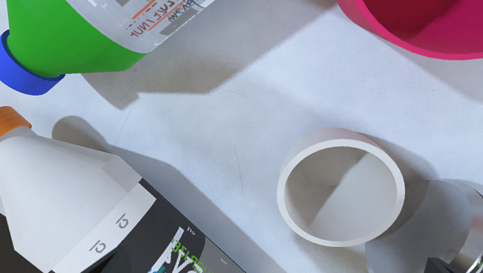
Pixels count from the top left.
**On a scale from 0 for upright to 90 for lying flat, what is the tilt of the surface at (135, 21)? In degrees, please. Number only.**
40

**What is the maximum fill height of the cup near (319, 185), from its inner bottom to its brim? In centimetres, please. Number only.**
4.0

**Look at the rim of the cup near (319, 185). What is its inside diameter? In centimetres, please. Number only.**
5.0

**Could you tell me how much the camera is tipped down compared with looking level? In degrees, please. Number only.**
69

